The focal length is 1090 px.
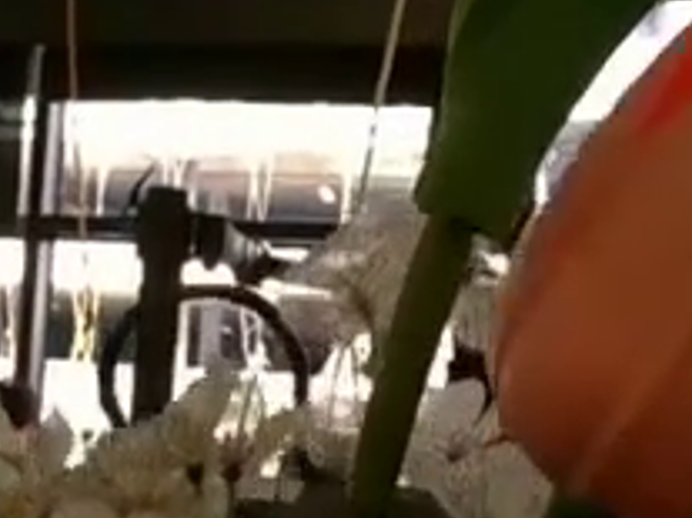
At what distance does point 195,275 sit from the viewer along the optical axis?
3.809 feet

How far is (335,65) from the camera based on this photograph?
343.7 cm

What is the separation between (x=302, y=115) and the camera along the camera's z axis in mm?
3476

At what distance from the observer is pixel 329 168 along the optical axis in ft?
11.338

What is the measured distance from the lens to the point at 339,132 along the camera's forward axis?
11.343 ft

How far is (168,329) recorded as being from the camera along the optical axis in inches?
44.92
